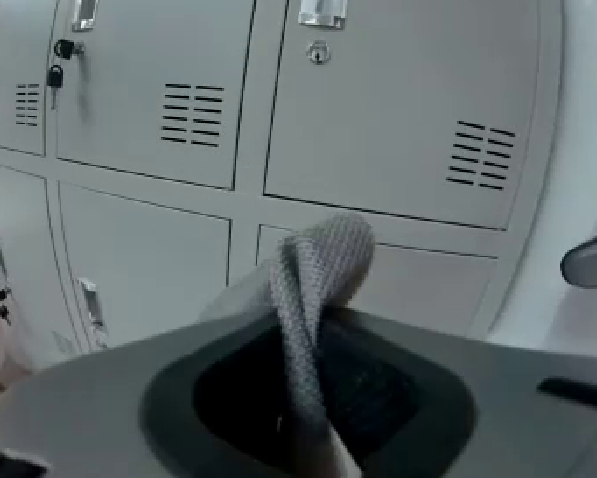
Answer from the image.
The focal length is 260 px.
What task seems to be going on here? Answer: The gripper seems to be holding or moving a piece of grey cloth.
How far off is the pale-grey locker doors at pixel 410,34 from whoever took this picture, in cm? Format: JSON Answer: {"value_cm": 18.0}
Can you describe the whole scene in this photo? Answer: A wrist or gripper camera looks out at a bank of grey metal storage units with vent slots and locks, some with keys in them. In the foreground, a piece of light grey textured fabric is bunched up at the dark opening of the gripper. A pale wall or surface is visible on the right side.
